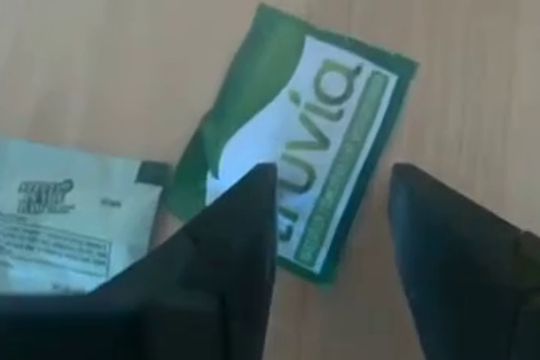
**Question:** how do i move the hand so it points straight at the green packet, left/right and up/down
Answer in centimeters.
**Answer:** Correction is 1 cm to the left and 1 cm up.

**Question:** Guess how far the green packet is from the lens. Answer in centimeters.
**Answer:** I'd say 11 cm.

